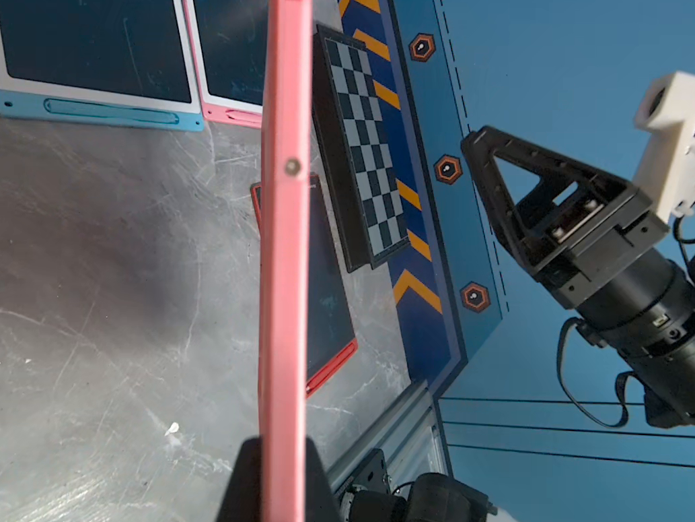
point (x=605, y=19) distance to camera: 25 inches.
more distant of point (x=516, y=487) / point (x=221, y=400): Point (x=516, y=487).
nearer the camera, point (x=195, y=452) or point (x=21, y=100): Point (x=21, y=100).
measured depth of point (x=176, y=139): 15 inches.
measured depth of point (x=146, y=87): 14 inches.
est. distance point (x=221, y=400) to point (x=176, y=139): 9 inches.
